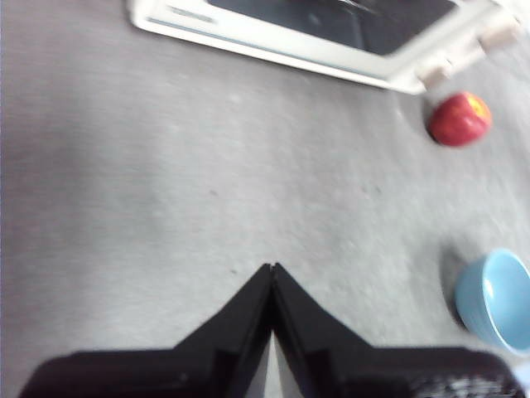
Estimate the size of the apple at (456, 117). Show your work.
Real span ≈ 7.1 cm
Opposite edges: (443, 100), (475, 141)
Span in pixels = sqrt((475 - 443)^2 + (141 - 100)^2) = 52 px
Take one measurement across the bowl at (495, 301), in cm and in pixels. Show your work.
Real span ≈ 10.5 cm
Opposite edges: (491, 252), (491, 343)
Span in pixels = 343 - 252 = 91 px
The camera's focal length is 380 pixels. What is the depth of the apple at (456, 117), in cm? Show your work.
Depth = focal length * real span / span in pixels = 380 * 7.1 / 52 = 51.9 cm
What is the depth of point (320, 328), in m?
0.086
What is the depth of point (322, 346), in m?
0.078
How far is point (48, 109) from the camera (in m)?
0.288
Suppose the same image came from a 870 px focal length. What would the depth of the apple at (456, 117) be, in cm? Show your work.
Depth = focal length * real span / span in pixels = 870 * 7.1 / 52 = 118.8 cm
